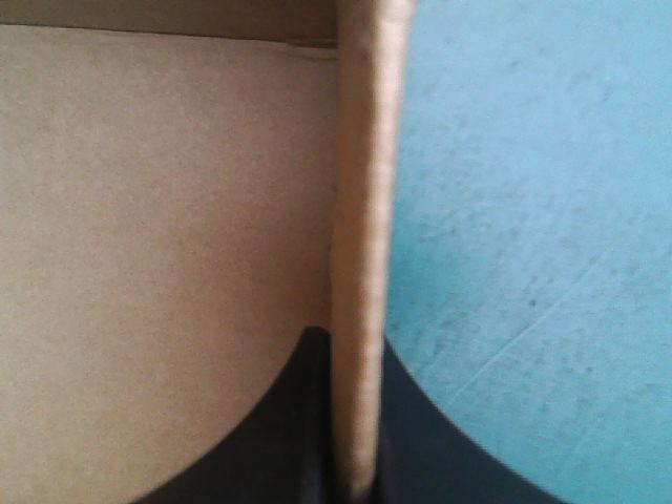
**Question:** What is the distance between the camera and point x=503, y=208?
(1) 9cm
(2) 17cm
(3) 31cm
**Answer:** 2

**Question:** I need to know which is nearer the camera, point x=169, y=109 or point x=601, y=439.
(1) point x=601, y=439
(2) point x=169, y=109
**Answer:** 2

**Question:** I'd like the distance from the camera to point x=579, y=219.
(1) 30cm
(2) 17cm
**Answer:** 2

